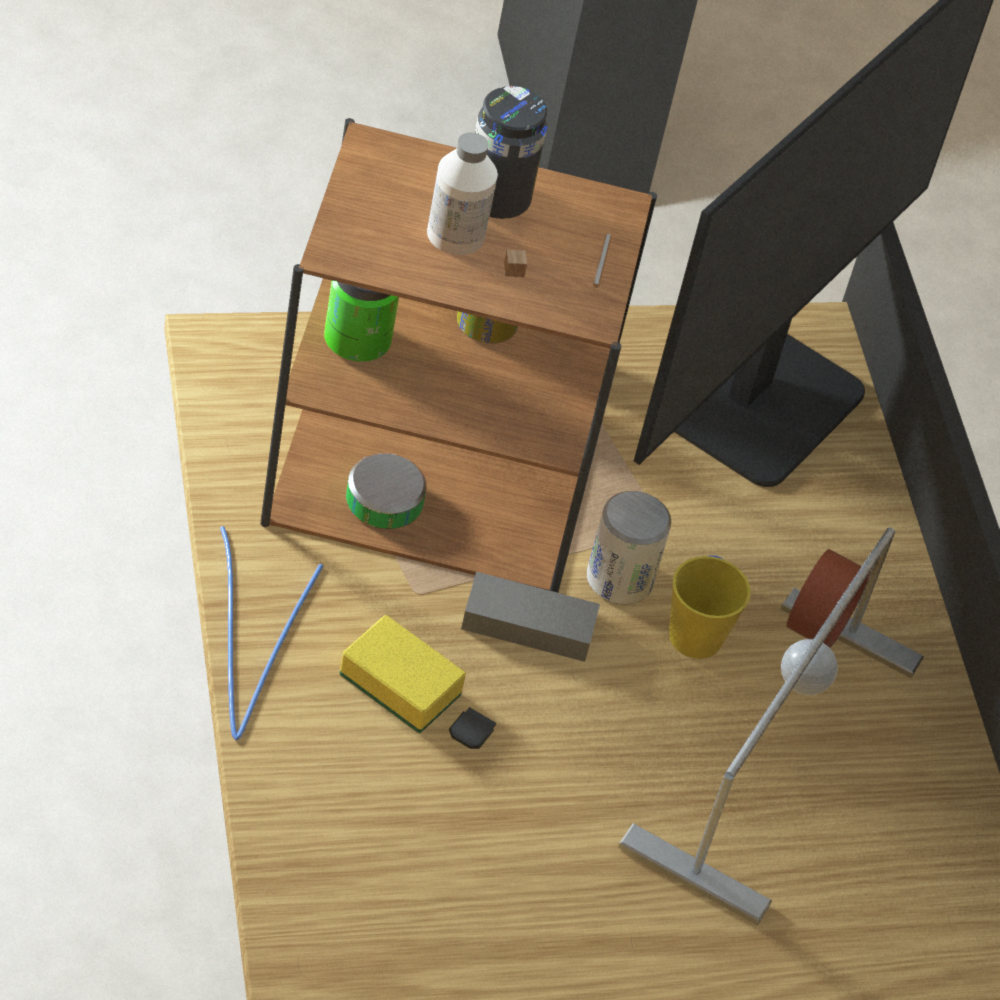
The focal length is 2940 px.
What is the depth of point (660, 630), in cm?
315.2
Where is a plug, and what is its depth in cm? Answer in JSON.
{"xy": [472, 729], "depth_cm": 302.1}
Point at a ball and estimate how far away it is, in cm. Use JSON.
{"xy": [814, 671], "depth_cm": 294.3}
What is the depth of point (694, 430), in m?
3.335
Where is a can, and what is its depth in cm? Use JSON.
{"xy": [386, 491], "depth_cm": 316.7}
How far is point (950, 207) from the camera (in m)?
4.740
